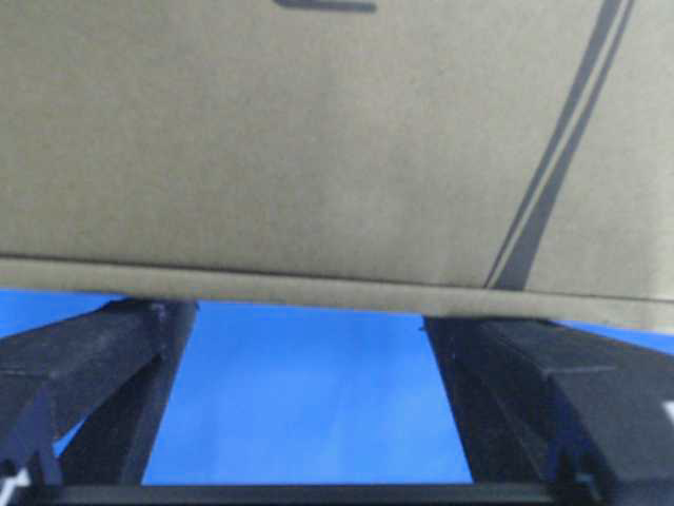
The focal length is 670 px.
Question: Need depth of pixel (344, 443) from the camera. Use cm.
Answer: From where the picture was taken, pixel (344, 443) is about 38.7cm away.

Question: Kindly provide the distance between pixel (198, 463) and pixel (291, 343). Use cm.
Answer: A string stretched from pixel (198, 463) to pixel (291, 343) would measure 8.8cm.

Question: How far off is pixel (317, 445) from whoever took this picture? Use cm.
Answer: In camera coordinates, pixel (317, 445) has a depth of 38.7cm.

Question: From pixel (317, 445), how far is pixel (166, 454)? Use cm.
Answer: A string stretched from pixel (317, 445) to pixel (166, 454) would measure 8.8cm.

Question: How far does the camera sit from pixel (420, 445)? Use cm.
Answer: Looking through the camera, pixel (420, 445) is about 38.9cm away.

